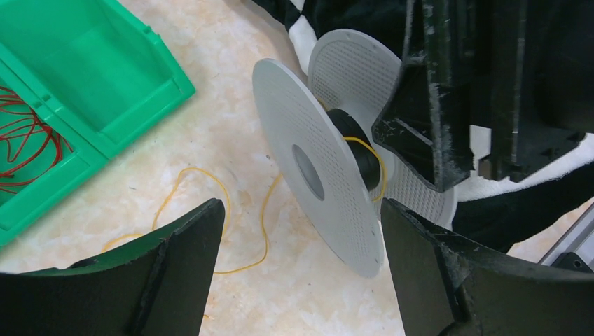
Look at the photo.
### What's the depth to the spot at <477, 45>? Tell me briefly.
Looking through the camera, the spot at <477, 45> is about 114 mm away.

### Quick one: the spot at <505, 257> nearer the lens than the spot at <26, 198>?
Yes.

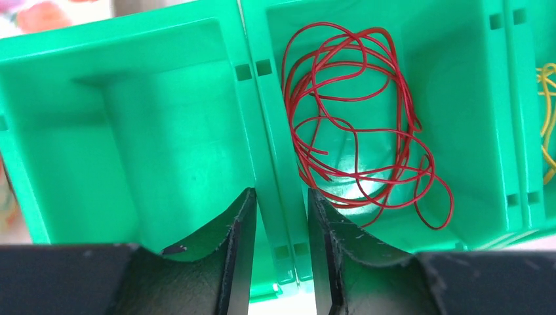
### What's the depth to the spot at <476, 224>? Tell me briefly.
Looking through the camera, the spot at <476, 224> is about 167 mm away.

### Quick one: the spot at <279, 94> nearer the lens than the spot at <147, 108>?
Yes.

